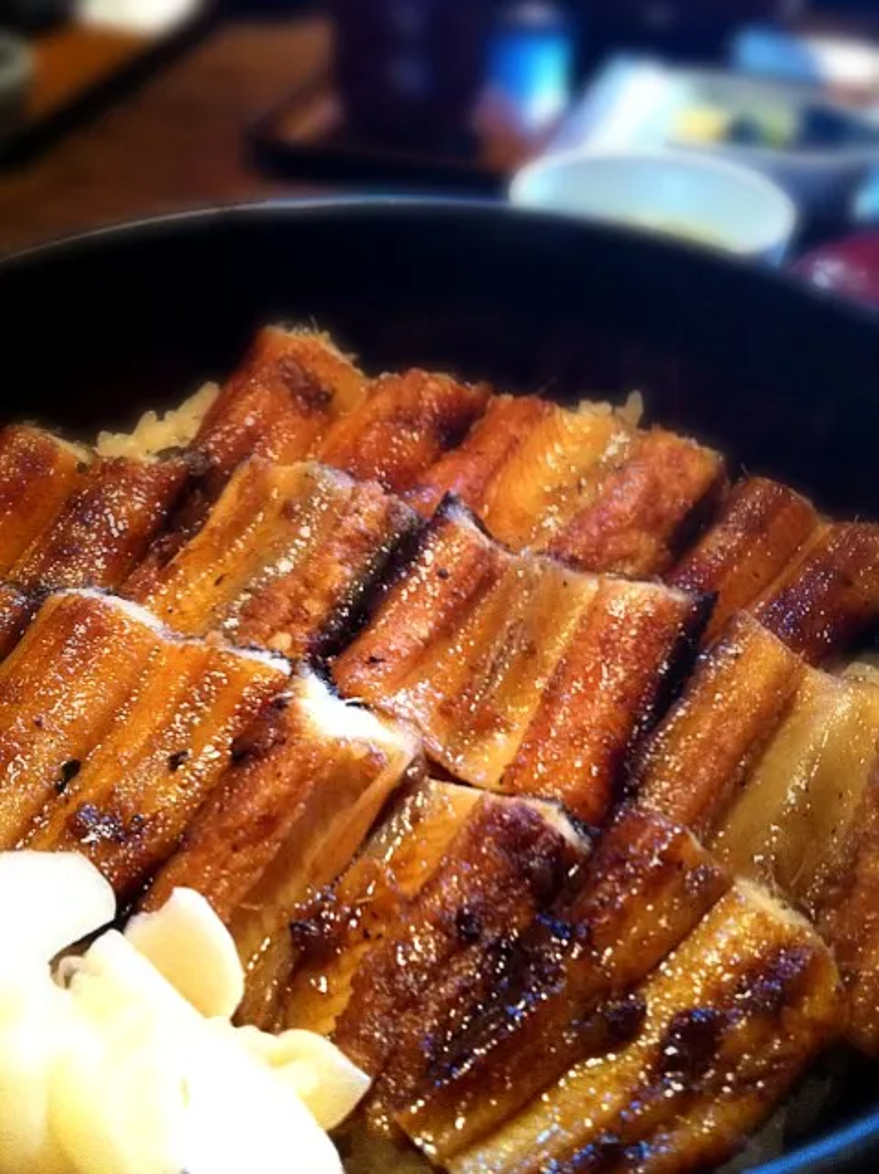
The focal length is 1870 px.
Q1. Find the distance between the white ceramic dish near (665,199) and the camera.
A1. About 70.0 centimetres

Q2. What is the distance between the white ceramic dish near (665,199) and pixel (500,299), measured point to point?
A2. About 18.9 centimetres

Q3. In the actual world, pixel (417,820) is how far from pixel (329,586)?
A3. About 6.5 centimetres

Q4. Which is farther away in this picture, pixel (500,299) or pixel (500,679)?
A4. Pixel (500,299)

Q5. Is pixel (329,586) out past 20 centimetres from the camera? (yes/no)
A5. Yes

